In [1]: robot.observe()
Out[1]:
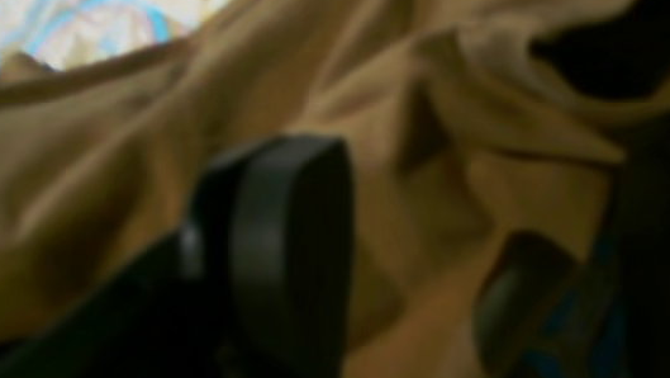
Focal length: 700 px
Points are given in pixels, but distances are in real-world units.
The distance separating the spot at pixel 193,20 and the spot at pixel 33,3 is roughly 86 mm.
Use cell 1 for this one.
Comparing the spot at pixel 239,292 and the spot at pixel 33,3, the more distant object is the spot at pixel 33,3.
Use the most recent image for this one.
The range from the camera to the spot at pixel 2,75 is 299 mm.
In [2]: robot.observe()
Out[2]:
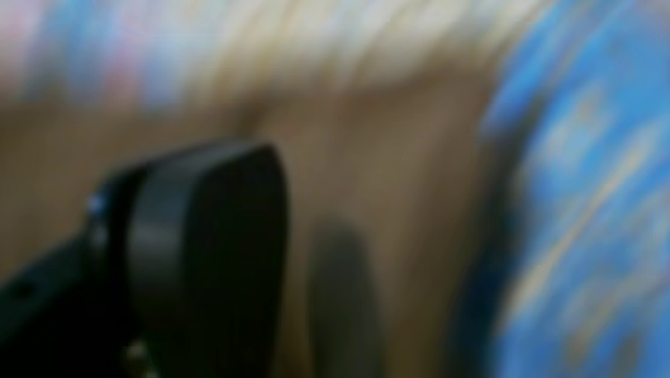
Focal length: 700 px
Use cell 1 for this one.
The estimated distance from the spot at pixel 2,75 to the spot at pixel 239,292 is 248 mm.
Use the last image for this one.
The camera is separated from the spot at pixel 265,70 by 199 mm.
